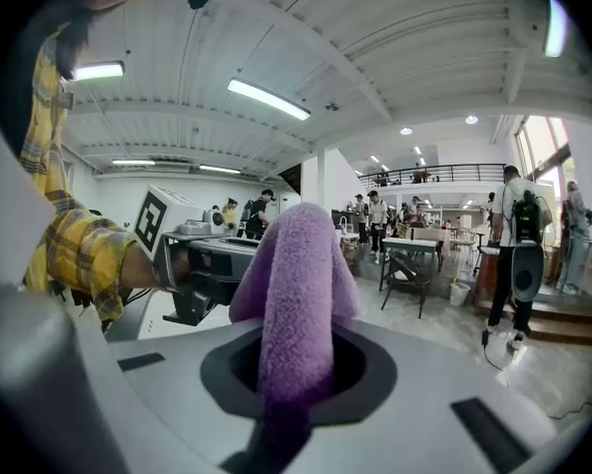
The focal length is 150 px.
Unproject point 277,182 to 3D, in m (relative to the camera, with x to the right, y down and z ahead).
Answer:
(-0.718, -2.061, 5.471)

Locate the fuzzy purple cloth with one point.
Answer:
[298,282]

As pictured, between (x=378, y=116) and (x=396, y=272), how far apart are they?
2567mm

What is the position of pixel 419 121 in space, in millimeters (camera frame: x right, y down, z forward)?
(1891, -1814, 1569)

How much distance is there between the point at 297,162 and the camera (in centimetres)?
392.7

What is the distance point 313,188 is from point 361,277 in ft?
9.033

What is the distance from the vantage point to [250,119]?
7.818ft

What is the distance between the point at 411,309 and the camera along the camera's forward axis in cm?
142.6

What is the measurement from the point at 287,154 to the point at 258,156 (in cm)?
86.2

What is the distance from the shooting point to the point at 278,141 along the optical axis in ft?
9.534

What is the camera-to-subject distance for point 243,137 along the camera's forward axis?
9.842ft

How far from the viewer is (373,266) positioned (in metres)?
2.455

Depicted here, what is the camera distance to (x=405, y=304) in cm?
155.7

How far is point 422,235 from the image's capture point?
1876mm

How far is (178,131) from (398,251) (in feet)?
15.121

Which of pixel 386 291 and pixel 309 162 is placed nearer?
pixel 386 291

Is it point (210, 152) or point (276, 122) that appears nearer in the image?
point (276, 122)

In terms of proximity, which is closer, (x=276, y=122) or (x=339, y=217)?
(x=276, y=122)
